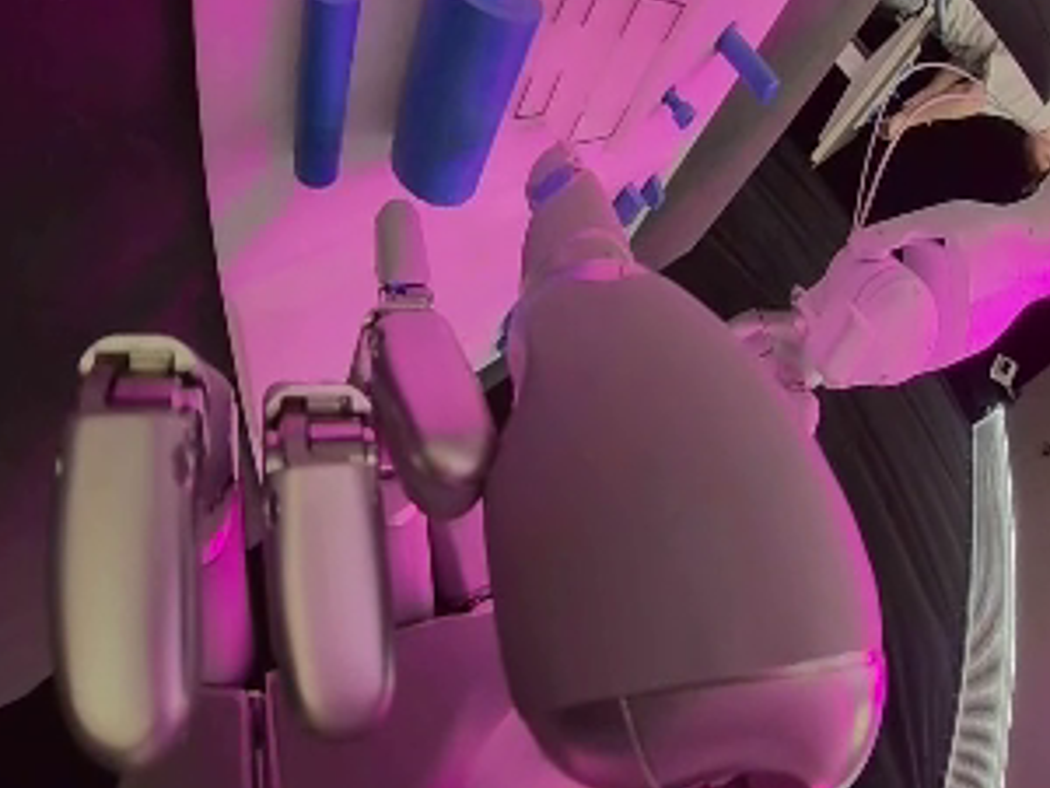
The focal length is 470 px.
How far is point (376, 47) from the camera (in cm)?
13.0
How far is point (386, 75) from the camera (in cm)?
14.1
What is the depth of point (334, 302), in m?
0.209
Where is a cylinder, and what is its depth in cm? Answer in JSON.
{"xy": [481, 19], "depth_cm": 10.9}
